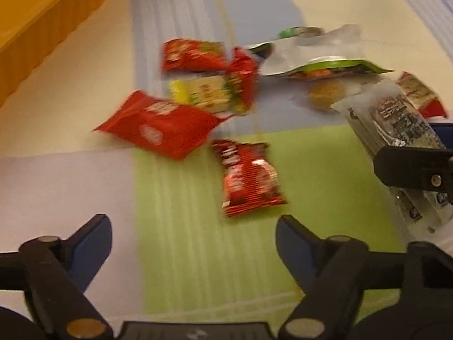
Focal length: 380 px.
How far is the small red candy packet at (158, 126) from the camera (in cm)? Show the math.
Real size ≈ 3.0 cm
Edges: (150, 150), (167, 100)
Apparent size = √((167 - 150)² + (150 - 100)²) = 53 px
Distance from the camera = focal length × real size / apparent size = 380 × 3.0 / 53 = 21.5 cm
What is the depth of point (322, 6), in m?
0.324
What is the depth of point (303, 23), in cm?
30.5
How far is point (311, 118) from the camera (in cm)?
24.4
